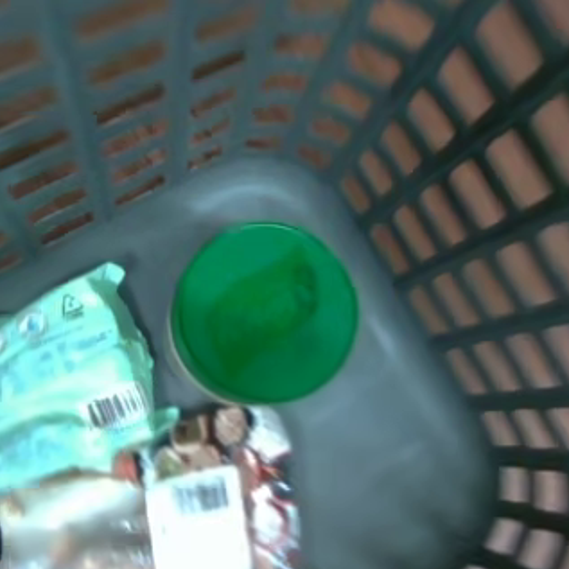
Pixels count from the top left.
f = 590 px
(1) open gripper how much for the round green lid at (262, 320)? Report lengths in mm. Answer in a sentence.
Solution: The round green lid at (262, 320) is approximately 66 mm in width.
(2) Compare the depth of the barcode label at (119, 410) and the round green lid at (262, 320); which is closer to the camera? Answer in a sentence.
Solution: Looking at the barcode label at (119, 410) and the round green lid at (262, 320), what sits nearer the lens is the round green lid.
